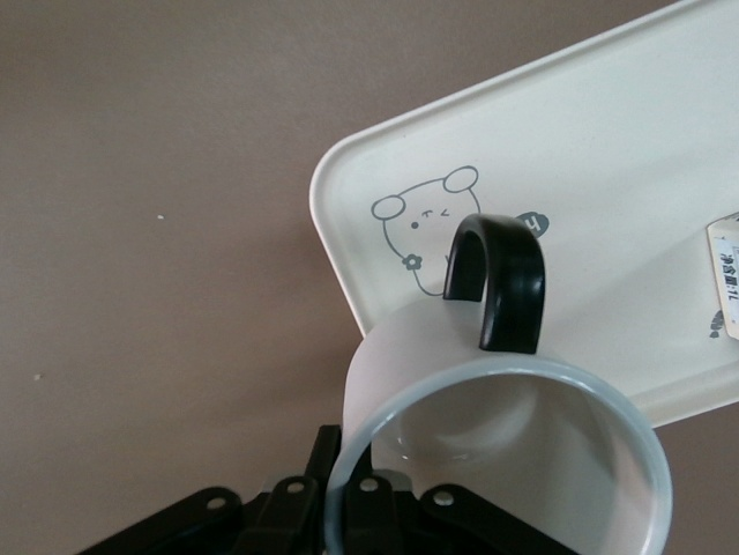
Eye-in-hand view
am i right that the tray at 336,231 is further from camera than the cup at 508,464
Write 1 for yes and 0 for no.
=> 1
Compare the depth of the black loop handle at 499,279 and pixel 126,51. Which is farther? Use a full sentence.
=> Of the black loop handle at 499,279 and pixel 126,51, the one with the larger depth is pixel 126,51.
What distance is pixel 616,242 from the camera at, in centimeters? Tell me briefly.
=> The depth of pixel 616,242 is 24.4 cm.
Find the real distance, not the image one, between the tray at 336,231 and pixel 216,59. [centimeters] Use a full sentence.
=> The straight-line distance between the tray at 336,231 and pixel 216,59 is 10.5 cm.
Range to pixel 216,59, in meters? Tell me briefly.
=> Pixel 216,59 appears at a camera distance of 0.222 m.
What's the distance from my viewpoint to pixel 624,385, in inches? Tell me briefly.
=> The depth of pixel 624,385 is 10.6 in.
